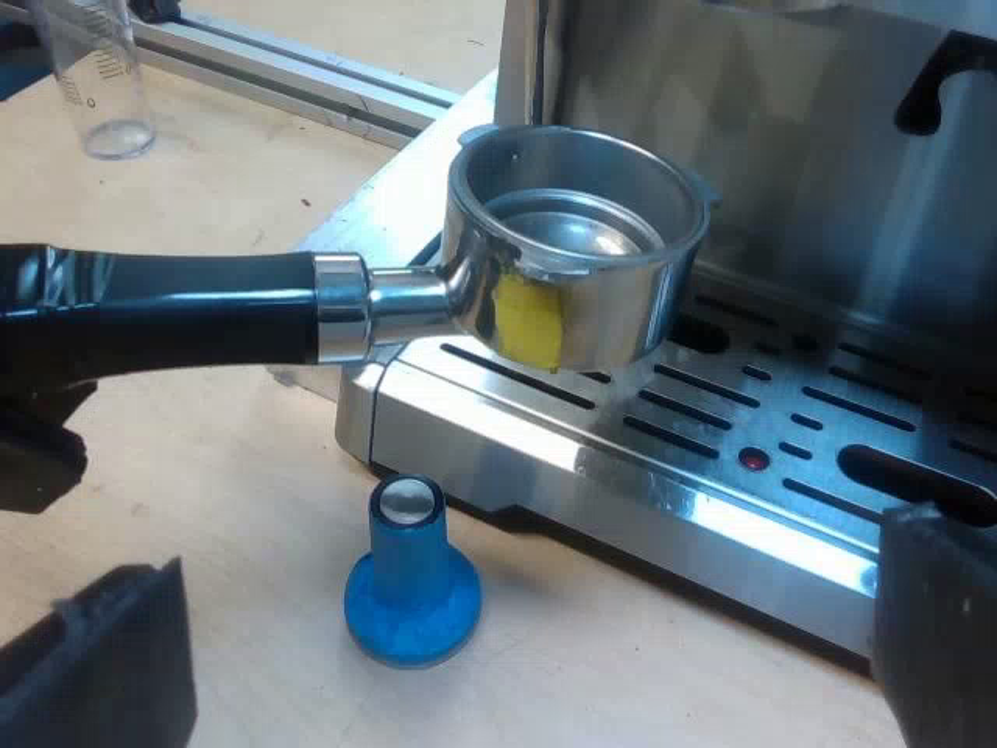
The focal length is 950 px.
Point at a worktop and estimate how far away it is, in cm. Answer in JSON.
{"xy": [234, 516], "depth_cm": 38.7}
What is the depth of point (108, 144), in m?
0.55
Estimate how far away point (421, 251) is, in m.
0.43
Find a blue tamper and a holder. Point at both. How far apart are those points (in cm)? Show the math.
Blue tamper: at (407, 600), depth: about 33.3 cm
Holder: at (577, 267), depth: about 19.5 cm
Offset in the image plane: about 11.1 cm
Depth offset = 33.3 - 19.5 = 13.8 cm
Total distance = sqrt(offset in the image plane^2 + depth offset^2) = sqrt(11.1^2 + 13.8^2) = 17.7 cm
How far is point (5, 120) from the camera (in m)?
0.58
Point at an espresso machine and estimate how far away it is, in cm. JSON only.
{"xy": [779, 186], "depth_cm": 37.7}
